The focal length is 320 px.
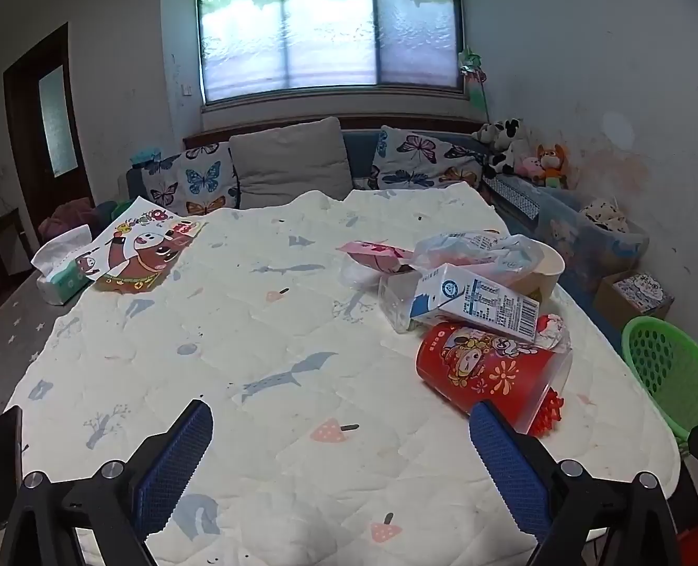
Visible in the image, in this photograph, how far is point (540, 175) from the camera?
132.8 centimetres

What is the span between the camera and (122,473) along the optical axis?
5.5 centimetres

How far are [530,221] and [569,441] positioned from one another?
4.261 feet

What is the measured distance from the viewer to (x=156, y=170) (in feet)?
5.019

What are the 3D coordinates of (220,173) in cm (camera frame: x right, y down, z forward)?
(-68.6, -61.1, 158.4)

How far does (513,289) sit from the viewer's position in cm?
26.7

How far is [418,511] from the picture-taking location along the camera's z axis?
17.6 cm

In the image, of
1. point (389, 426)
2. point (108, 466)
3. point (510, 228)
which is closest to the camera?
point (108, 466)

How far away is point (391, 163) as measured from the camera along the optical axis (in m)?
1.608

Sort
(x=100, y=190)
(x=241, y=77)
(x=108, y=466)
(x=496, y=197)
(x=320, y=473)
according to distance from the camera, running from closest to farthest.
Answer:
1. (x=108, y=466)
2. (x=320, y=473)
3. (x=496, y=197)
4. (x=100, y=190)
5. (x=241, y=77)

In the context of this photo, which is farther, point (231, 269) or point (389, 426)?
point (231, 269)

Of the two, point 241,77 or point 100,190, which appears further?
point 241,77

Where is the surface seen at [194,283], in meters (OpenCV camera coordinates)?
(-0.228, -0.003, 0.440)

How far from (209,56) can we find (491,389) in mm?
2844

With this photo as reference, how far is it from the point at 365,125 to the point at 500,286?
1948 mm

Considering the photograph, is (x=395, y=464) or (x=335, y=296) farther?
(x=335, y=296)

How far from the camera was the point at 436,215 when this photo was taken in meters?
0.613

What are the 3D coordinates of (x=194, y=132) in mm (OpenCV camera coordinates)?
(-1116, -1139, 1990)

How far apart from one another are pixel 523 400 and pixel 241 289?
36.1 centimetres

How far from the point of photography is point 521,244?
265 mm

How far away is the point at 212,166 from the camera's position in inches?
61.54

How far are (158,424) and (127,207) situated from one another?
189.0 cm

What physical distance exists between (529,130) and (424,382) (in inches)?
70.52
